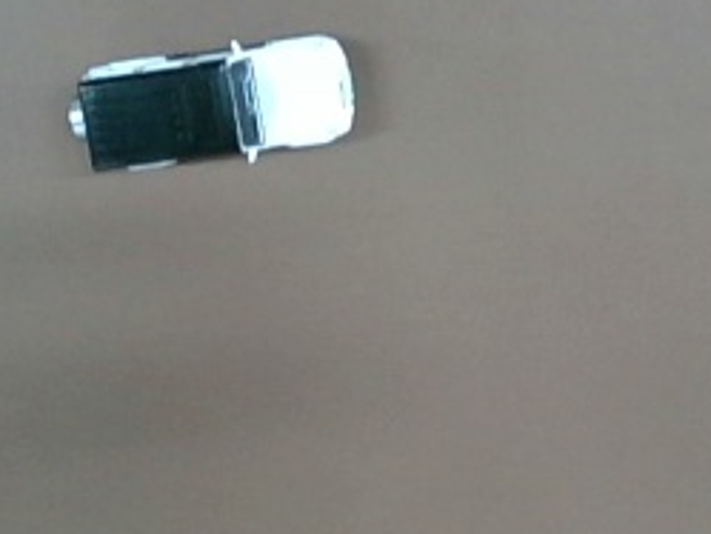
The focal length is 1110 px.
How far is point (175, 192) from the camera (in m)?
0.56
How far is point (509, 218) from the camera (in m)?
0.56
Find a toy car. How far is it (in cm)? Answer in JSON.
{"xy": [164, 109], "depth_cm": 52.0}
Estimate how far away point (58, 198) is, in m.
0.57
